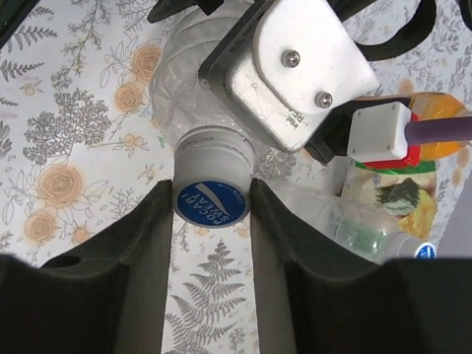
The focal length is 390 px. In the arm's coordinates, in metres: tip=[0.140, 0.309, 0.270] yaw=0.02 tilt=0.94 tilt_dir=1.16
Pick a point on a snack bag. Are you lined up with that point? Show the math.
Snack bag: at (400, 189)
Spot straight below the gripper: (83, 147)
Offset right in the picture ≈ 0.334 m
Offset up in the picture ≈ -0.053 m
Picture right, in the arm's axes = (cos(yaw), sin(yaw)) = (cos(0.02), sin(0.02)) = (1.000, 0.020)
Picture up, in the arm's axes = (-sin(yaw), cos(yaw)) = (-0.020, 1.000)
Move = offset right × picture right + offset up × picture up = 0.334 × (1.000, 0.020) + (-0.053) × (-0.020, 1.000) = (0.335, -0.046) m
Goal = tip + move = (0.140, 0.309) + (0.335, -0.046) = (0.475, 0.263) m
Length of the move = √(0.335² + (-0.046)²) = 0.338 m
Lined up (within 0.02 m)? 0.338 ≥ 0.02, so no
